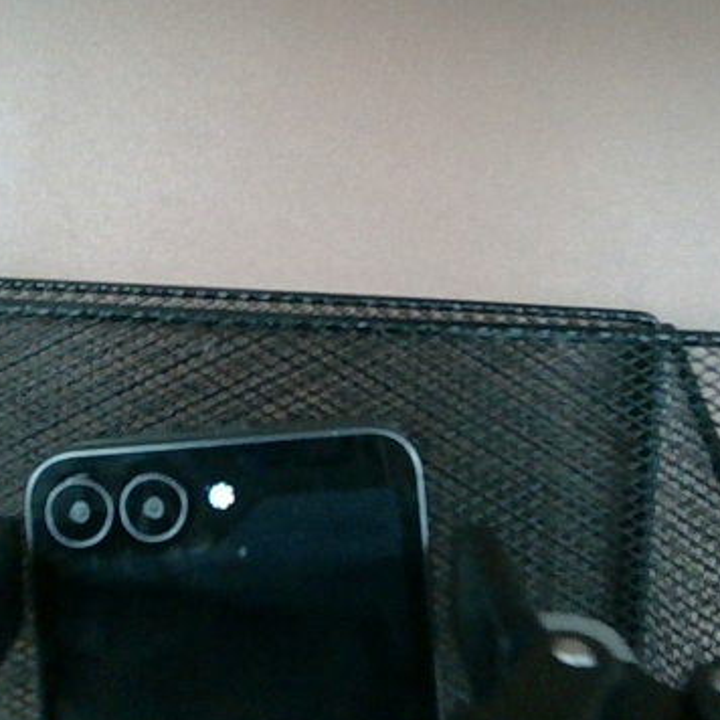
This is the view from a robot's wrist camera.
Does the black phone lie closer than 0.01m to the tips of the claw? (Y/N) N
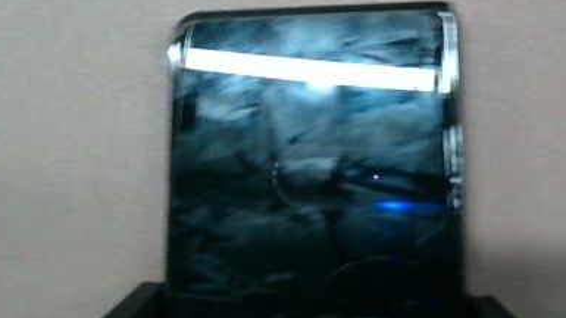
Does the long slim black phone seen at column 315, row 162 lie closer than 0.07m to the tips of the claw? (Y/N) Y
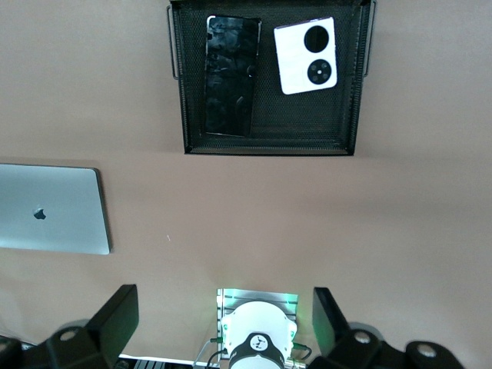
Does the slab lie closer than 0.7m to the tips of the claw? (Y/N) Y
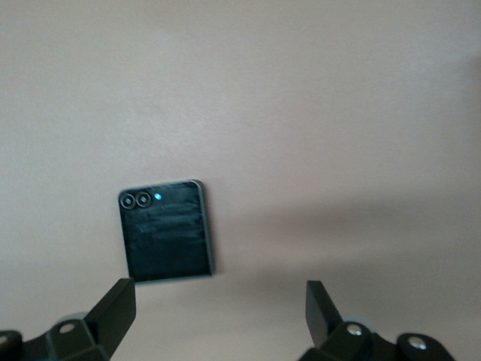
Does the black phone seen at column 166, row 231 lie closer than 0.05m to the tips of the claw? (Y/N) N
